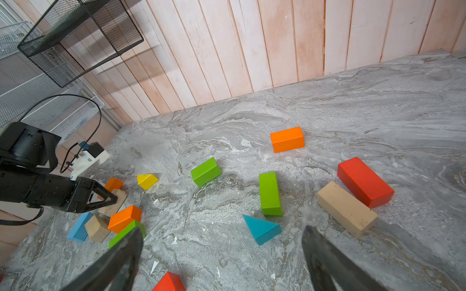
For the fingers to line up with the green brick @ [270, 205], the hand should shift seven centimetres to the right.
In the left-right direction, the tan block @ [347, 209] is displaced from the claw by sixteen centimetres to the right.
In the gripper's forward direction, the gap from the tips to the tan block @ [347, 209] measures nine centimetres.
